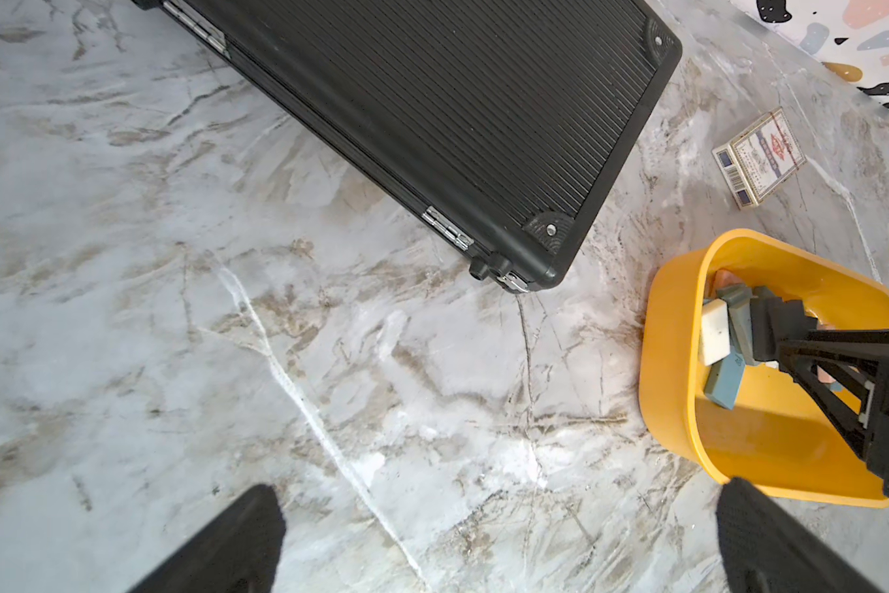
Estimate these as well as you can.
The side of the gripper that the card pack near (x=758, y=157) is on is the right.
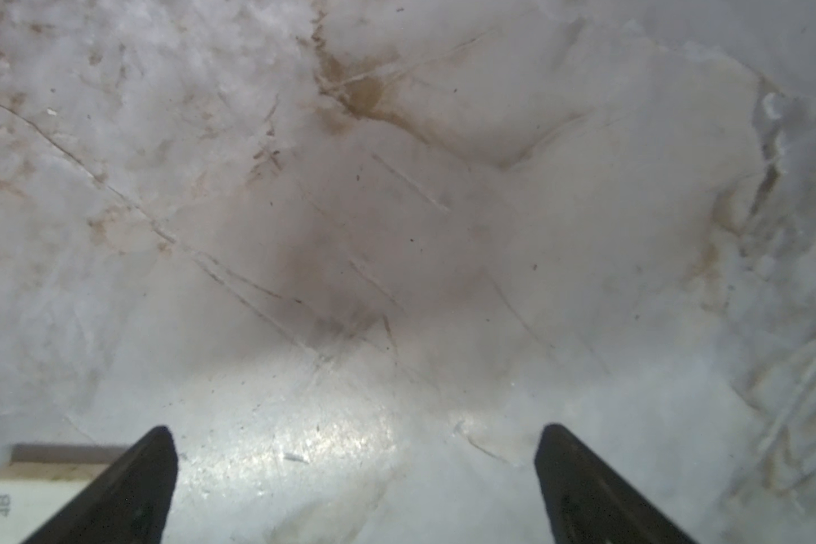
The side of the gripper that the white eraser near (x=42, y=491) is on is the left.
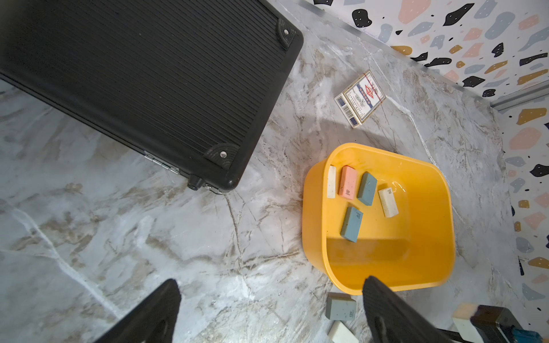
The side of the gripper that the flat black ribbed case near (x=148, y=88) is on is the left.
